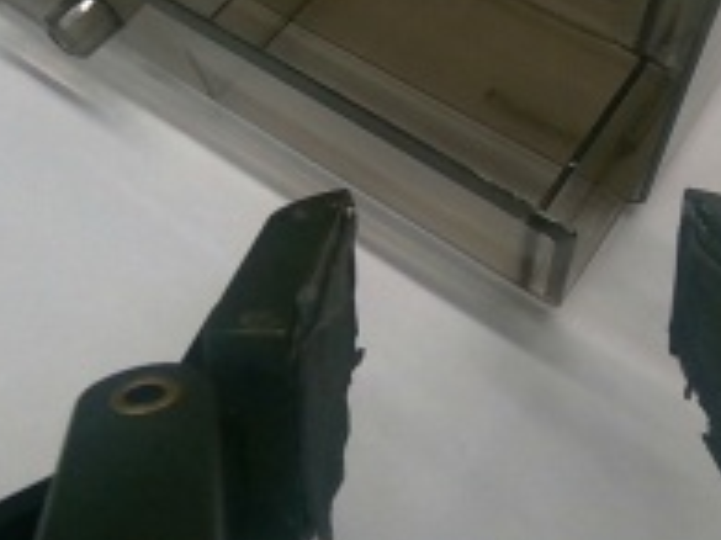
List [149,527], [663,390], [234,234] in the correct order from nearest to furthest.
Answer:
[149,527] → [663,390] → [234,234]

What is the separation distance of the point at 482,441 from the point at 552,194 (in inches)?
1.84

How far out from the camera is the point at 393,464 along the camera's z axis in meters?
0.14

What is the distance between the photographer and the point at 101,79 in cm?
17.4

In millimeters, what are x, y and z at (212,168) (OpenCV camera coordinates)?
(-29, -20, 162)

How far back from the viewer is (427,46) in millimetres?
162

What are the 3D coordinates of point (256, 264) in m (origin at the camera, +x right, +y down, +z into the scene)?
(-0.010, -0.001, 0.081)

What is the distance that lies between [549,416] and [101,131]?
0.10 metres

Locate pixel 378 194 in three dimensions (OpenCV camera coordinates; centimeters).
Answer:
(0.4, -1.4, 15.1)

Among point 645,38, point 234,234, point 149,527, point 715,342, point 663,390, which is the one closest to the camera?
point 149,527

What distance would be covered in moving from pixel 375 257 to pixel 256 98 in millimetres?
42

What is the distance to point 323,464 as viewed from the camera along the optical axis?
0.255ft

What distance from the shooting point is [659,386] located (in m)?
0.13

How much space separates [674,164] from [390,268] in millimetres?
58

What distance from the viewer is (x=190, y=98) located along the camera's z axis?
16.9 centimetres

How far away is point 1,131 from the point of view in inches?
6.79

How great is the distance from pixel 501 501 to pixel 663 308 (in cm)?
4.3

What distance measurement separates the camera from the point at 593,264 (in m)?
0.14

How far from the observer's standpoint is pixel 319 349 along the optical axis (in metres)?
0.07

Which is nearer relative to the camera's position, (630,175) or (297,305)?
(297,305)

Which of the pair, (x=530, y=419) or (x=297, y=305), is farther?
(x=530, y=419)

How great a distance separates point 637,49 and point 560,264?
3.4 cm

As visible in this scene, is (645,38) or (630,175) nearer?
(645,38)
